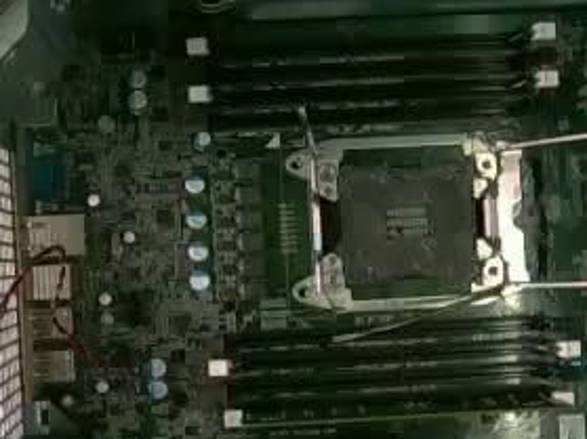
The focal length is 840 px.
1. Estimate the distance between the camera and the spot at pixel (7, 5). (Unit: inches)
Around 8.7 in.
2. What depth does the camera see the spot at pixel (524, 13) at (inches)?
Around 15.0 in.
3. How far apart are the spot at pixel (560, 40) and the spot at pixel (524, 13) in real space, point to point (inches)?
Around 0.8 in.
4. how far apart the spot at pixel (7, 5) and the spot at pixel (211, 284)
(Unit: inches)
Around 6.6 in.
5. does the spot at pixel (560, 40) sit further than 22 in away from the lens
No.
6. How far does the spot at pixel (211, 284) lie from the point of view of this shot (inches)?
Around 14.1 in.
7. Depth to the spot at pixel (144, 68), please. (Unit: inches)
Around 14.1 in.
